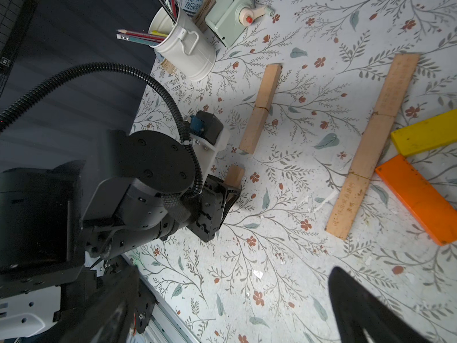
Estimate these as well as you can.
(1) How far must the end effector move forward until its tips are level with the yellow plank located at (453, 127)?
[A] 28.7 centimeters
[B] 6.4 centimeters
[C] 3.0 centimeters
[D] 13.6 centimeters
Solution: [D] 13.6 centimeters
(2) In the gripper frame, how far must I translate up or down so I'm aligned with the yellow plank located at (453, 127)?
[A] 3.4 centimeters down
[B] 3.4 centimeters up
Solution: [B] 3.4 centimeters up
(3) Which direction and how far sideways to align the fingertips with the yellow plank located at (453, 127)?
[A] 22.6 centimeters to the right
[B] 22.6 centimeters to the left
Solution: [A] 22.6 centimeters to the right
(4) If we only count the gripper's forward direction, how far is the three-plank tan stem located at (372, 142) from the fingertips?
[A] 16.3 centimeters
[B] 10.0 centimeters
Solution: [A] 16.3 centimeters
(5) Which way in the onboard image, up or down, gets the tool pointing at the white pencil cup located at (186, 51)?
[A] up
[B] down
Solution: [A] up
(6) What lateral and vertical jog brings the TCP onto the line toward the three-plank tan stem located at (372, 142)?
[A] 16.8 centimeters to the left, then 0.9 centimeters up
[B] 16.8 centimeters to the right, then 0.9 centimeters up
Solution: [B] 16.8 centimeters to the right, then 0.9 centimeters up
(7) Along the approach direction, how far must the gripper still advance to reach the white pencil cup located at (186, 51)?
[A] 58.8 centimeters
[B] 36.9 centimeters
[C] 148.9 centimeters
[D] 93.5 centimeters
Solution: [B] 36.9 centimeters
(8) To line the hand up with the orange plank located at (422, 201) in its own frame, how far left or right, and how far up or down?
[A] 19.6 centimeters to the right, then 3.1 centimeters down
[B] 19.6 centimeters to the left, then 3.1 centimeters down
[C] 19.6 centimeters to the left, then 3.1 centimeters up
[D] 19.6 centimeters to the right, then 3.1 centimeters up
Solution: [A] 19.6 centimeters to the right, then 3.1 centimeters down
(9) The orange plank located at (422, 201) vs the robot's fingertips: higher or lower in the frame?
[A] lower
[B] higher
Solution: [B] higher
